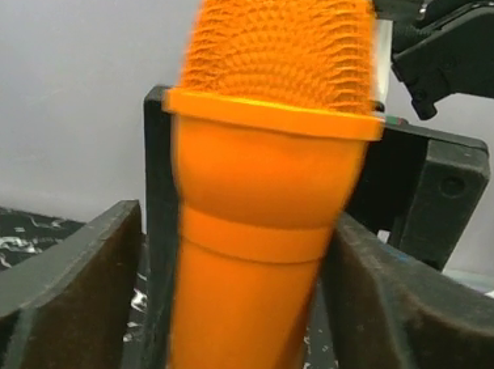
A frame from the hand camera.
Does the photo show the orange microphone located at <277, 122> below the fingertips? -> No.
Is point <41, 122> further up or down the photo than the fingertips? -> Up.
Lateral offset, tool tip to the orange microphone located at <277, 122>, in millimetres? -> Right: 10 mm.
